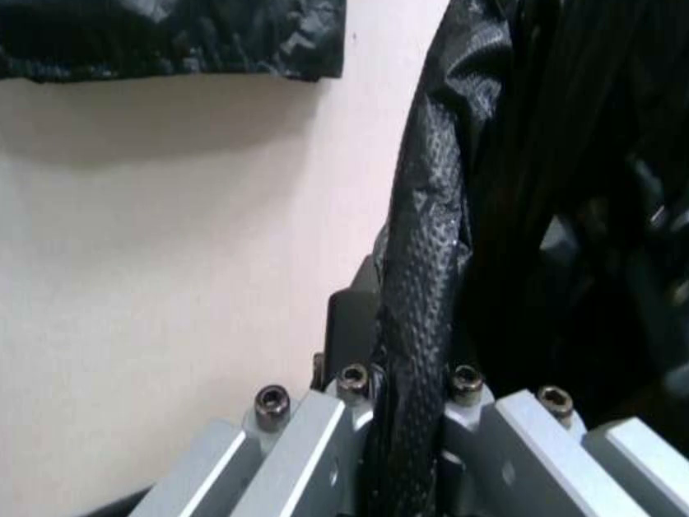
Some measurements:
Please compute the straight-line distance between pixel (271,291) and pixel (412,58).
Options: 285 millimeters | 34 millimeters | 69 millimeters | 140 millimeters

285 millimeters

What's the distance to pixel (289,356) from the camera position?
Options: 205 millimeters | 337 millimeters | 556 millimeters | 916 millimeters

556 millimeters

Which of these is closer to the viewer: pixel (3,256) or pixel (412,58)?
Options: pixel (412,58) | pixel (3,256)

pixel (3,256)

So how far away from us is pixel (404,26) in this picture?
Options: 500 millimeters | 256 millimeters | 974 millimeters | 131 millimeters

500 millimeters

